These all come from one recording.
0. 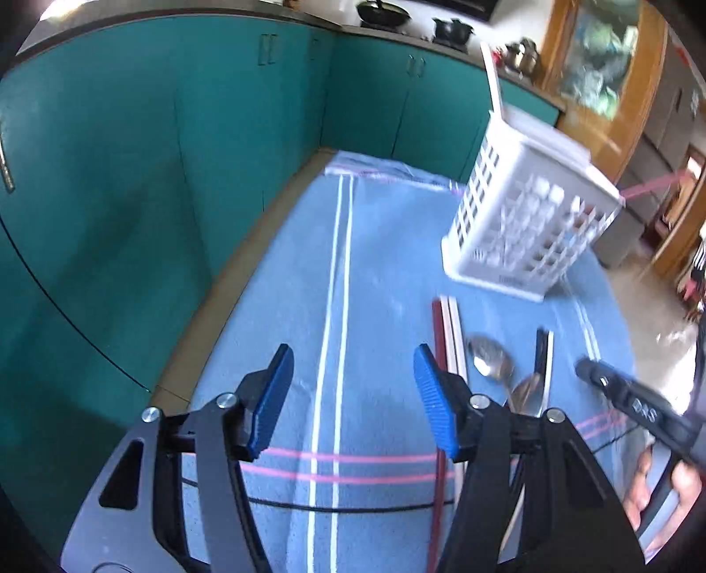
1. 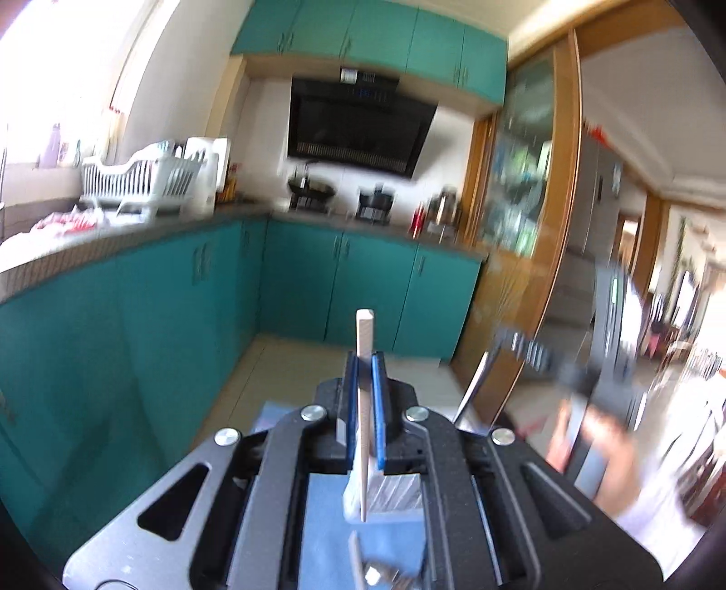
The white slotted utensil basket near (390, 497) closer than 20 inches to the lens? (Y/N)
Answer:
Y.
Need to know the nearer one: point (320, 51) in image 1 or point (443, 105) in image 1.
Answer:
Point (320, 51) in image 1.
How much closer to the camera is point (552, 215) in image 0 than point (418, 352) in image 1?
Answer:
61 inches.
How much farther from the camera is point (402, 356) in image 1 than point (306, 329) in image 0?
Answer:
60 inches.
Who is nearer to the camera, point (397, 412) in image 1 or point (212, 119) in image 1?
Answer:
Point (397, 412) in image 1.
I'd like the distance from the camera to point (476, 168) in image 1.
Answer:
About 71 inches.
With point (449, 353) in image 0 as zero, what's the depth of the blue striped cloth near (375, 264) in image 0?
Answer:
About 2 inches.
